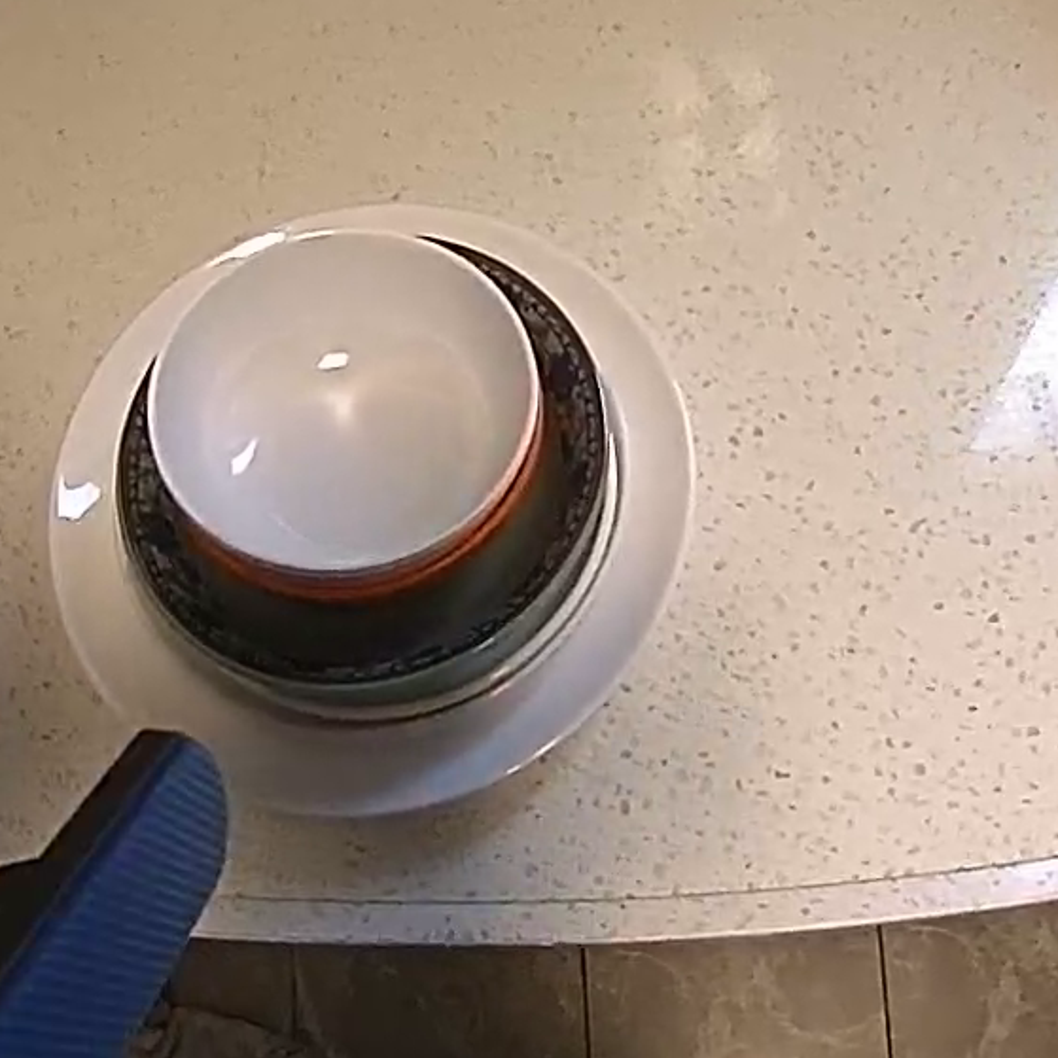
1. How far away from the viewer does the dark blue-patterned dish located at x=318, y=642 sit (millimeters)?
311 mm.
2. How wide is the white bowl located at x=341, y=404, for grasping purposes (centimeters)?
11 cm.
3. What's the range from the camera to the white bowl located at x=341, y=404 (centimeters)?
36 cm.
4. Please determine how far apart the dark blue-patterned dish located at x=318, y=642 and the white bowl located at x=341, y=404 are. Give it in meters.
0.08 m.
